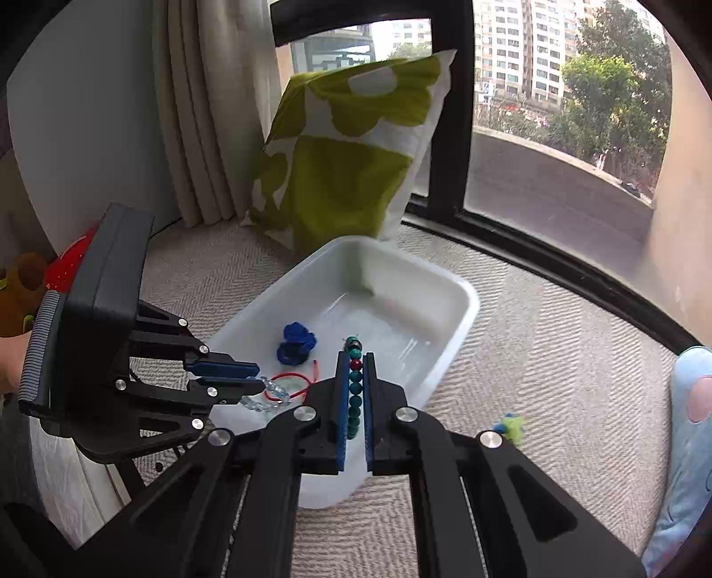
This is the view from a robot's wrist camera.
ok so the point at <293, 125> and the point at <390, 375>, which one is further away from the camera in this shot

point at <293, 125>

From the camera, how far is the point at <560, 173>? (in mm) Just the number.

324

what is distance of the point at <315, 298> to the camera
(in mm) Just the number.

357

